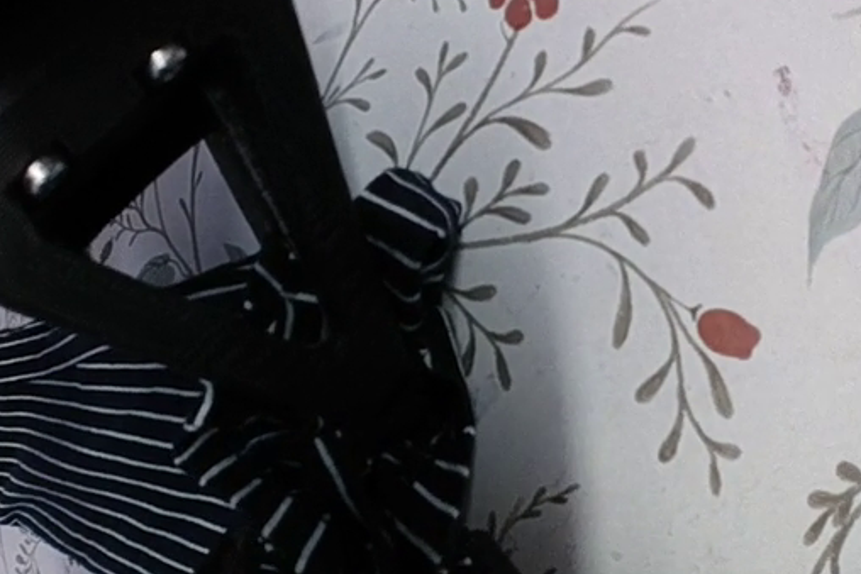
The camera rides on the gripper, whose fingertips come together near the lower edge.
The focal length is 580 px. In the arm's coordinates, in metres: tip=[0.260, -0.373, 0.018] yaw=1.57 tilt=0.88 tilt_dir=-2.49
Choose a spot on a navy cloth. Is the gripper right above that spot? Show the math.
Navy cloth: at (78, 442)
Where the gripper would land: (399, 540)
Offset right in the picture ≈ -0.118 m
Offset up in the picture ≈ 0.010 m
Picture right, in the arm's axes = (cos(yaw), sin(yaw)) = (cos(1.57), sin(1.57)) = (0.001, 1.000)
Picture up, in the arm's axes = (-sin(yaw), cos(yaw)) = (-1.000, 0.001)
Move = offset right × picture right + offset up × picture up = -0.118 × (0.001, 1.000) + 0.010 × (-1.000, 0.001) = (-0.010, -0.118) m
New position = tip + move = (0.260, -0.373) + (-0.010, -0.118) = (0.250, -0.491) m
Length of the move = √((-0.010)² + (-0.118)²) = 0.118 m
Lined up (within 0.02 m)? 0.118 ≥ 0.02, so no
